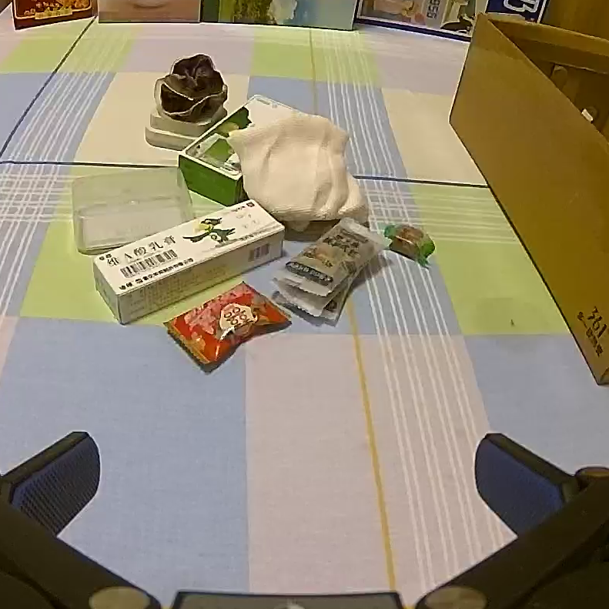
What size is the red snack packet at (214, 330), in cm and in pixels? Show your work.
Actual size ≈ 6.0 cm
Edges: (184, 348), (267, 299)
Size in the image = √((267 − 184)² + (348 − 299)²) = 96 px
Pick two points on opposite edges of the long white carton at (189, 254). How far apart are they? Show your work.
Actual size ≈ 4.5 cm
Edges: (177, 226), (204, 288)
Size in the image = √((204 − 177)² + (288 − 226)²) = 68 px
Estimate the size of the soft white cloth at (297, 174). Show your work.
Actual size ≈ 7.9 cm
Edges: (283, 118), (310, 223)
Size in the image = √((310 − 283)² + (223 − 118)²) = 108 px
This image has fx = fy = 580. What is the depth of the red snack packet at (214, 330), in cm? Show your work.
Depth = focal length × actual size / size in the image = 580 × 6.0 / 96 = 36.2 cm
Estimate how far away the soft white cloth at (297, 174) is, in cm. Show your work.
Depth = focal length × actual size / size in the image = 580 × 7.9 / 108 = 42.4 cm
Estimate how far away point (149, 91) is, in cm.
54.3
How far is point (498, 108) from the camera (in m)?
0.46
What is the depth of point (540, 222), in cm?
41.8
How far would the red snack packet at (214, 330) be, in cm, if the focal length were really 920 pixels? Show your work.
Depth = focal length × actual size / size in the image = 920 × 6.0 / 96 = 57.5 cm
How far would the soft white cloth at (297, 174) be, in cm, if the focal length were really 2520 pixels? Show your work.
Depth = focal length × actual size / size in the image = 2520 × 7.9 / 108 = 184.3 cm
